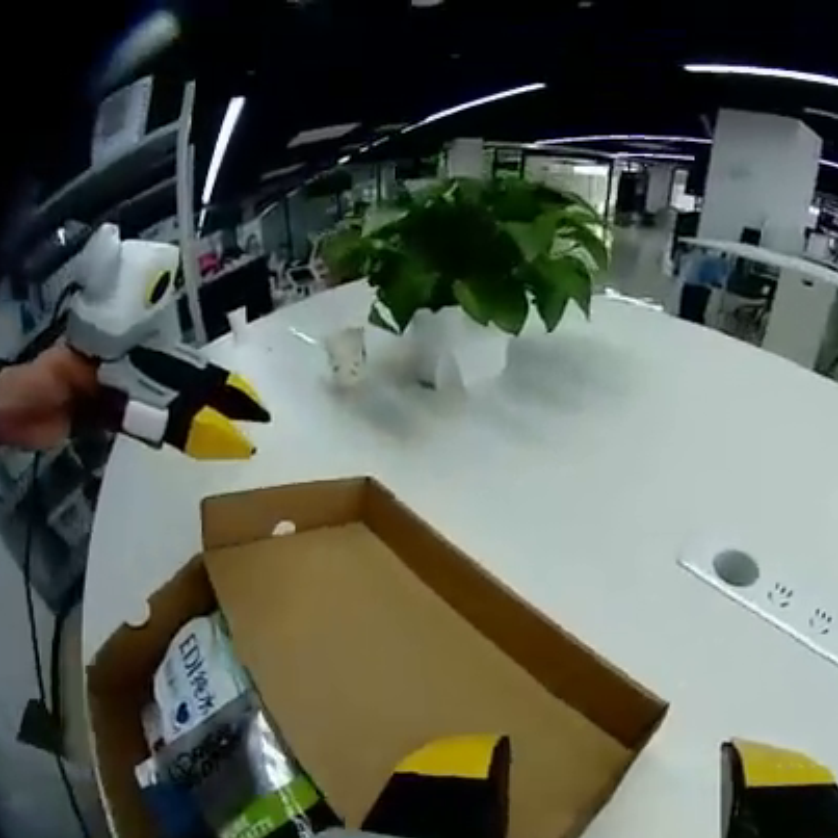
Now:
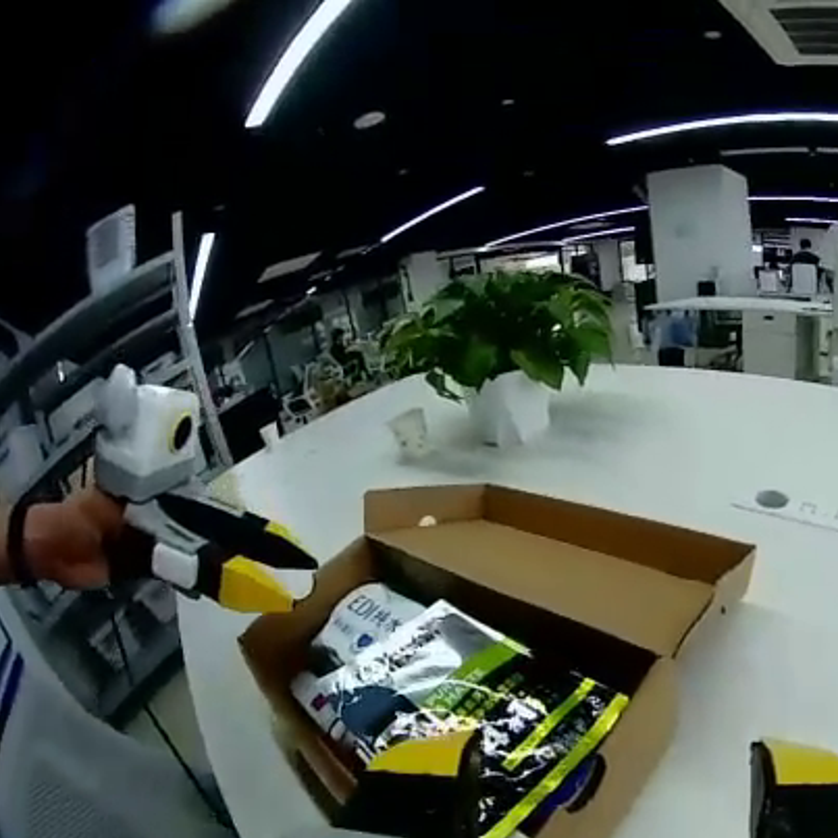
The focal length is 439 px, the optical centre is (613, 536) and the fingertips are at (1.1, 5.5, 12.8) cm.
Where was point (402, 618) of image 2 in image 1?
[215, 696]
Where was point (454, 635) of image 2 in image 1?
[252, 754]
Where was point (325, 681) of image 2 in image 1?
[145, 762]
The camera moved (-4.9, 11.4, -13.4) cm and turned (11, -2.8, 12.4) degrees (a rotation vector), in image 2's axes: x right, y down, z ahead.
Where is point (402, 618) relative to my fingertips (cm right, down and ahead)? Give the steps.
Same point in image 1: (215, 696)
Lens distortion: too large to triangulate
Estimated depth ≈ 28.5 cm
Right of the camera ≈ -15.1 cm
Down from the camera ≈ 5.9 cm
From the fingertips = (right, down, depth) - fingertips = (-15.1, 5.9, 28.5) - (1.1, 5.5, 12.8) = (-16.2, 0.4, 15.7) cm
Between the fingers? no
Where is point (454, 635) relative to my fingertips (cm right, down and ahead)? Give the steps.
Same point in image 1: (252, 754)
Lens distortion: too large to triangulate
Estimated depth ≈ 26.4 cm
Right of the camera ≈ -10.2 cm
Down from the camera ≈ 6.3 cm
From the fingertips = (right, down, depth) - fingertips = (-10.2, 6.3, 26.4) - (1.1, 5.5, 12.8) = (-11.3, 0.8, 13.6) cm
Between the fingers? no
